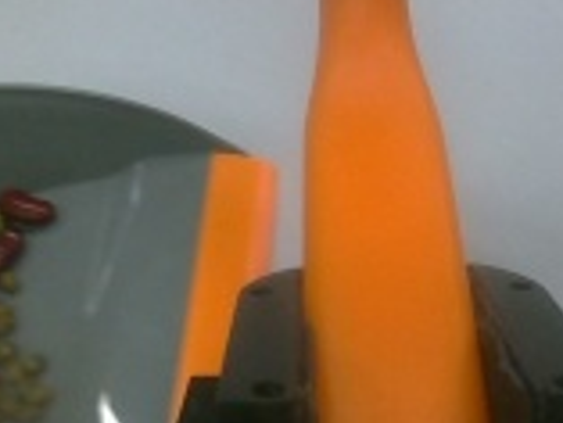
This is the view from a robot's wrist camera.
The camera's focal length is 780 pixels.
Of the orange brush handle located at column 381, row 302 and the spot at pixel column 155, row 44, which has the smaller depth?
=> orange brush handle located at column 381, row 302
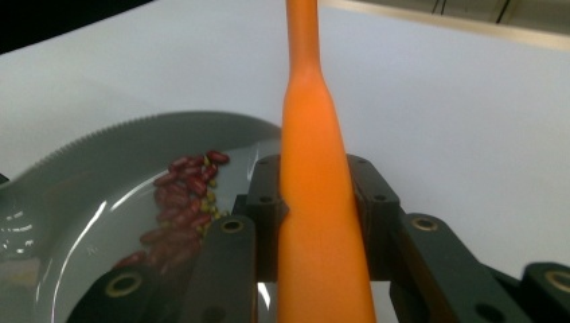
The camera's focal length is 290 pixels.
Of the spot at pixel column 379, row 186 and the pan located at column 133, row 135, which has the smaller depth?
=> spot at pixel column 379, row 186
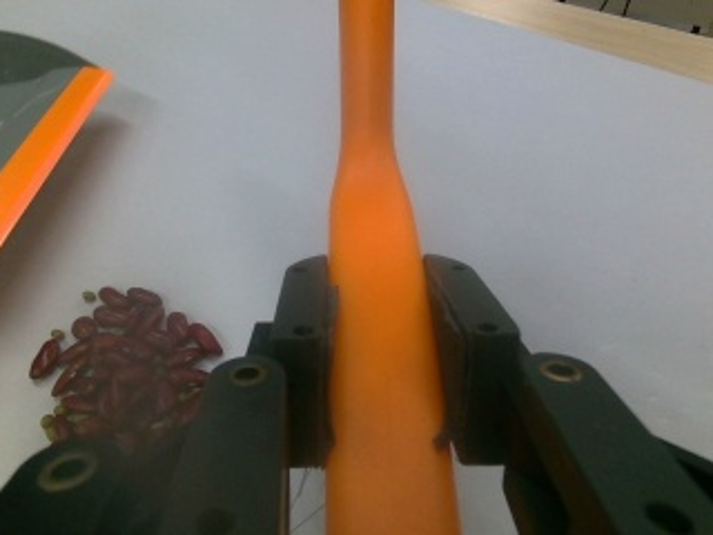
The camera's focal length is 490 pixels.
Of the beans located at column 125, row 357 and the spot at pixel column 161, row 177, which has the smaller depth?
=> beans located at column 125, row 357
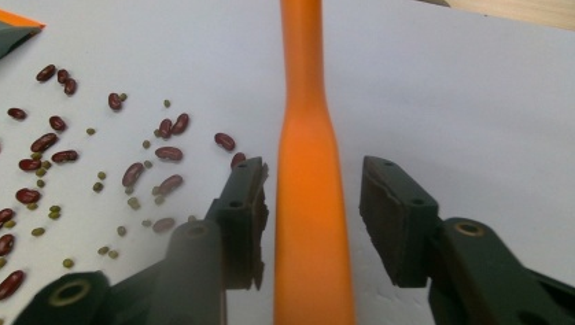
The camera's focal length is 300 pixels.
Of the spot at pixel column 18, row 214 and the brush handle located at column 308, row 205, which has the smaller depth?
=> brush handle located at column 308, row 205
